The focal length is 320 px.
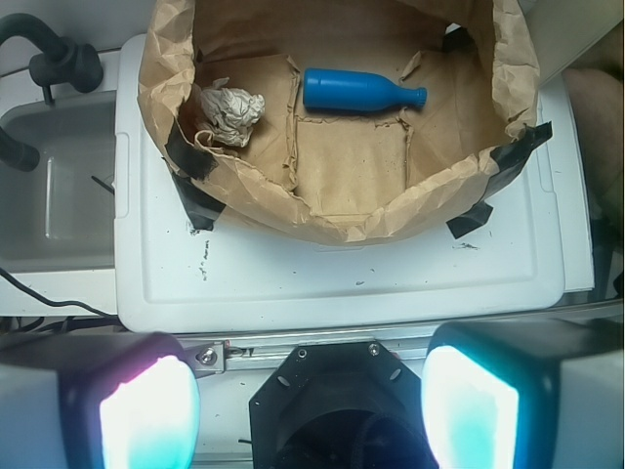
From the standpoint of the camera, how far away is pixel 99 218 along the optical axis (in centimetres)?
31.9

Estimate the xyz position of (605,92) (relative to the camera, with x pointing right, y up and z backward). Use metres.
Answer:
(0.361, 0.171, -0.328)

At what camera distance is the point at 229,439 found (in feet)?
0.970

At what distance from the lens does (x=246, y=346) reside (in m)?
0.300

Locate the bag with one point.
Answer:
(321, 211)

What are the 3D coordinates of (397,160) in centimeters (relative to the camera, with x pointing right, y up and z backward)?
(9.6, 7.5, -30.5)

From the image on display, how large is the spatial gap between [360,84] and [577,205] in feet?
0.830

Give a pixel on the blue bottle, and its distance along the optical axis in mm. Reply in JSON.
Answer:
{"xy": [358, 90], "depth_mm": 291}

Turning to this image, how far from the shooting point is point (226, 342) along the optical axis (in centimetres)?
30.0

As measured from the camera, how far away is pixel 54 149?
0.326 meters

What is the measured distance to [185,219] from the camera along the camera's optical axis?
309 millimetres

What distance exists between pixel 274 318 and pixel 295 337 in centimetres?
2.7

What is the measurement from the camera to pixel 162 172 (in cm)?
31.2

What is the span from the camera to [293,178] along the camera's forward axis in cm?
30.1

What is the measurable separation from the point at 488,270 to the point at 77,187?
0.421 m

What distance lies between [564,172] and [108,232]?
0.468 metres

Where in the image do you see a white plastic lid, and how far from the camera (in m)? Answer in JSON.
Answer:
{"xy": [341, 282], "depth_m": 0.303}

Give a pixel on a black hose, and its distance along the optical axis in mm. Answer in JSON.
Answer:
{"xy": [43, 63], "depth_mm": 291}
